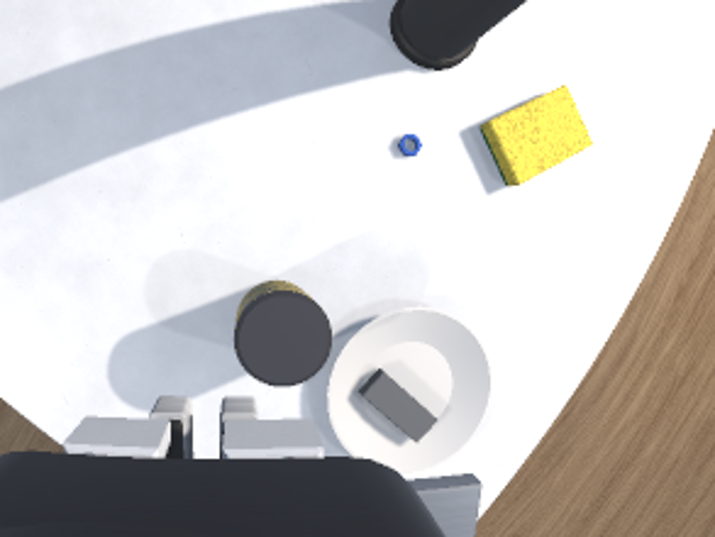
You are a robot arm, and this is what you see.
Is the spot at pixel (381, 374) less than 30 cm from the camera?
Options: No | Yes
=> No
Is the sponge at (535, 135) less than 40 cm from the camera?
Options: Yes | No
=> No
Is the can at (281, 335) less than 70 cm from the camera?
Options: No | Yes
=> Yes
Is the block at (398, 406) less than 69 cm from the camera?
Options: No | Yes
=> Yes
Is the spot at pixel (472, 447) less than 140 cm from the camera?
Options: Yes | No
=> Yes
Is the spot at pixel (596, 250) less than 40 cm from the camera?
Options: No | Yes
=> No
